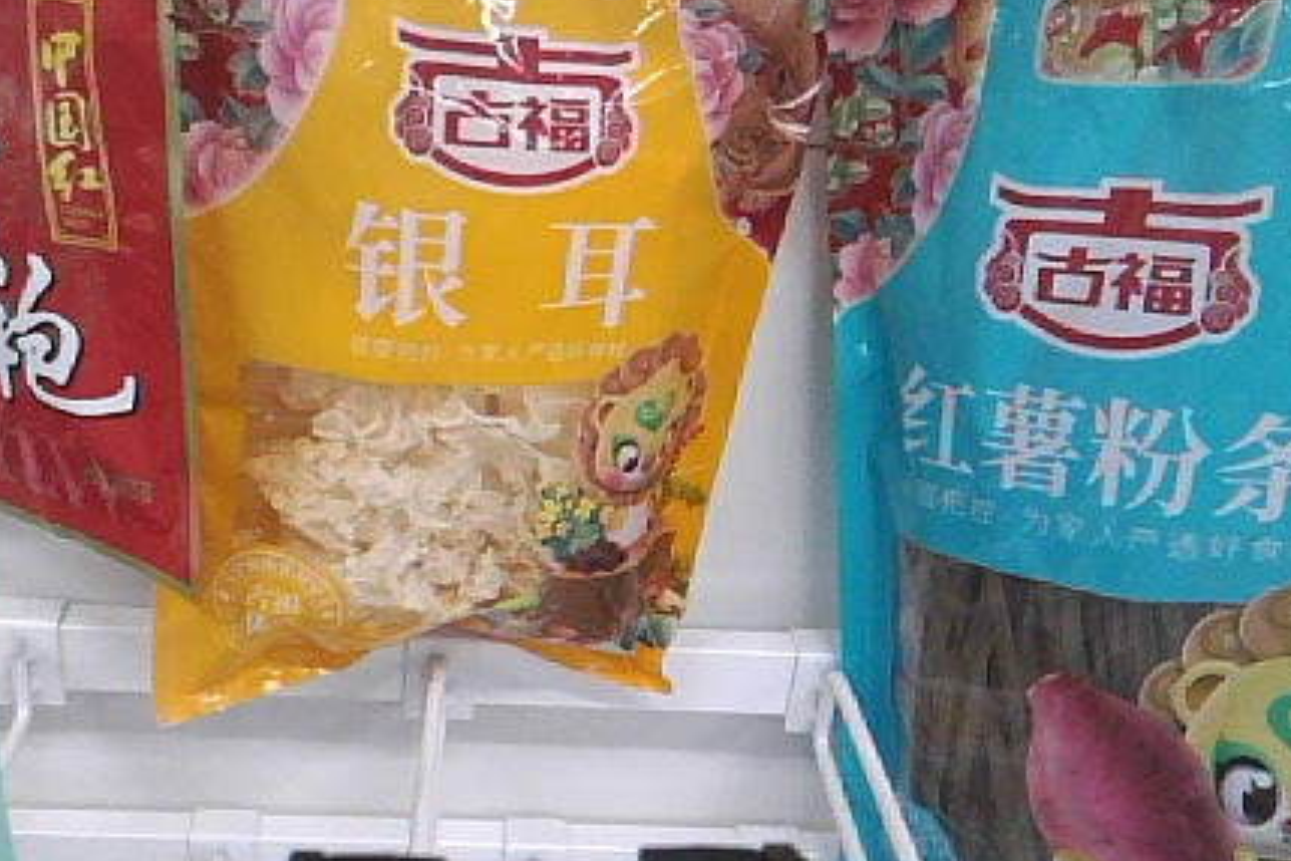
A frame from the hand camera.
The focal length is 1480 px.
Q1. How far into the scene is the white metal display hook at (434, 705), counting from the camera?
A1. 52.2 centimetres.

